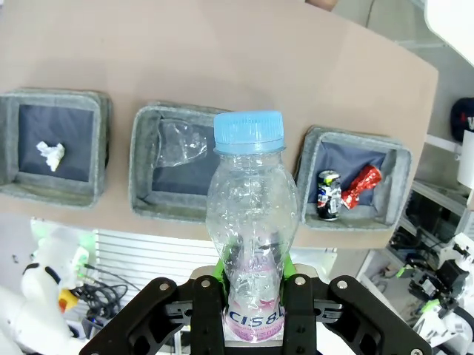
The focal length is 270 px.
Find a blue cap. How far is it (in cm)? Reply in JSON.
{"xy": [249, 132], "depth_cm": 10.2}
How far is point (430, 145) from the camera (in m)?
1.764
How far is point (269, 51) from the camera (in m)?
0.522
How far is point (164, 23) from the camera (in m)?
0.464
